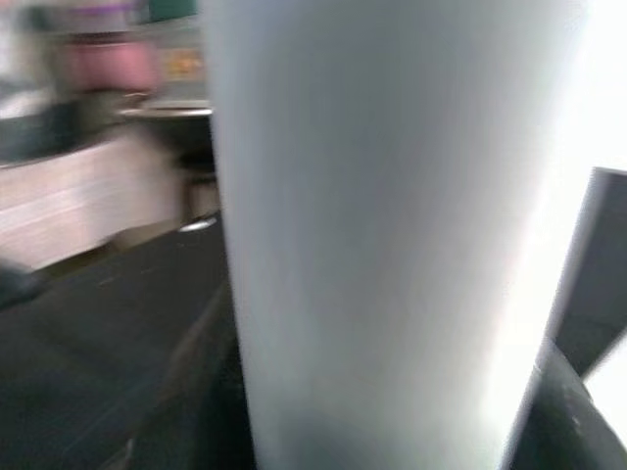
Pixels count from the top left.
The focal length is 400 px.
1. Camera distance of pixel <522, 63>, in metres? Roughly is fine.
around 0.04 metres
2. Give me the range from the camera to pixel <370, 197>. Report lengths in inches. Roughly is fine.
around 2 inches
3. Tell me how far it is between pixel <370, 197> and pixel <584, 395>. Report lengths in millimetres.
around 47 millimetres
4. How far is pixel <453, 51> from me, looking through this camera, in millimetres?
around 42 millimetres
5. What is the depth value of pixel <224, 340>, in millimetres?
around 62 millimetres
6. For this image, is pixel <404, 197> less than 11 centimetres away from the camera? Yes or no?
yes
